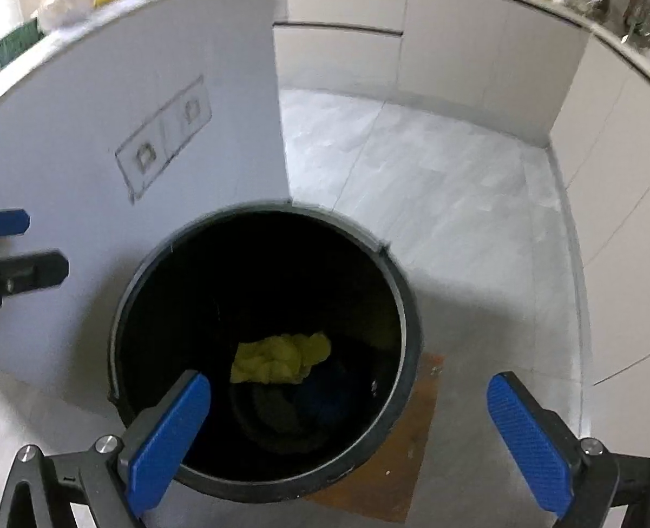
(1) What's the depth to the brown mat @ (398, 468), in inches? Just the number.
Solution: 14.2
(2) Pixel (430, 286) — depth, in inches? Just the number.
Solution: 39.1
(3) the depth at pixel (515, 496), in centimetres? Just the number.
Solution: 61.6
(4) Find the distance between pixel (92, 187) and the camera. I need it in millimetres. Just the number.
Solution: 290
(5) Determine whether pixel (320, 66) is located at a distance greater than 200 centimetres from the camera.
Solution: nope
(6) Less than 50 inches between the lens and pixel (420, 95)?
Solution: nope
